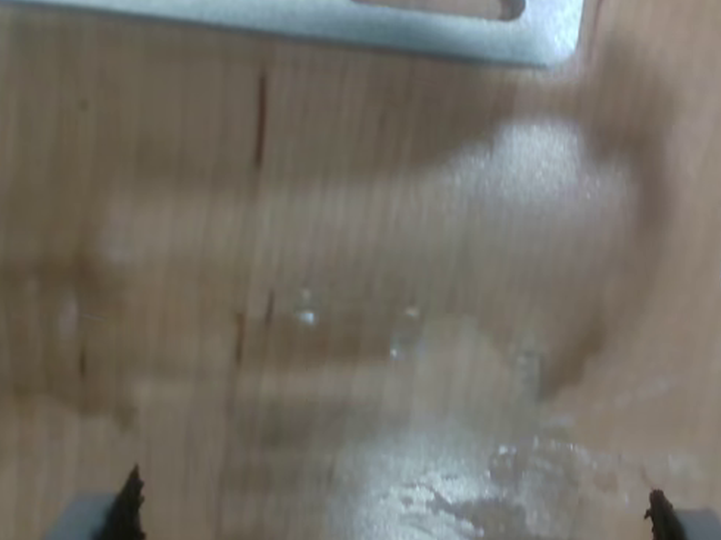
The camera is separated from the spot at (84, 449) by 0.18 metres.
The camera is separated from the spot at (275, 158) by 0.17 metres.
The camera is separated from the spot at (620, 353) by 0.18 metres.
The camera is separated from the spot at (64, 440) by 0.18 metres.
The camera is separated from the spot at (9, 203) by 0.17 metres.
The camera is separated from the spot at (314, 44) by 0.17 metres.
